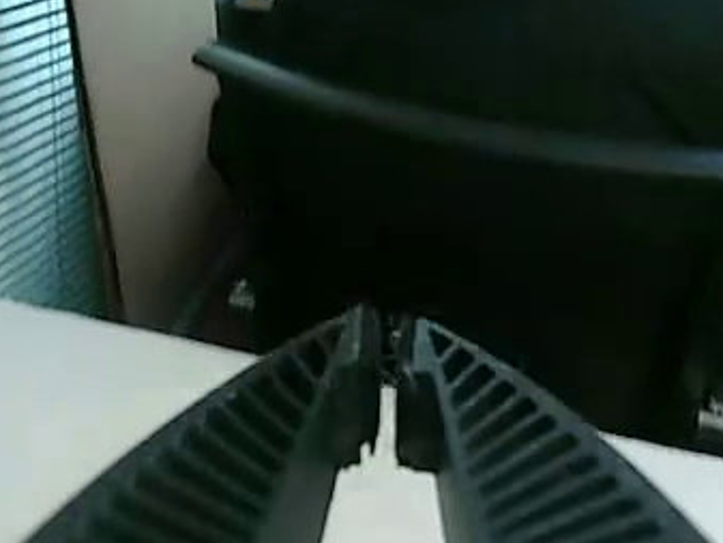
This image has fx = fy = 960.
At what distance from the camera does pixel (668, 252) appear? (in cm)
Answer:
76.1 cm
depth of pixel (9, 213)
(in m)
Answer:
1.294 m
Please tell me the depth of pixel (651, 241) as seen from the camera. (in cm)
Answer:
75.1 cm
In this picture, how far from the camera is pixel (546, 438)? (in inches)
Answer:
4.1 in
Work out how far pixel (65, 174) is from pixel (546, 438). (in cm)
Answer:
136.6 cm
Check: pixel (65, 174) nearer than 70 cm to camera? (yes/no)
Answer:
no
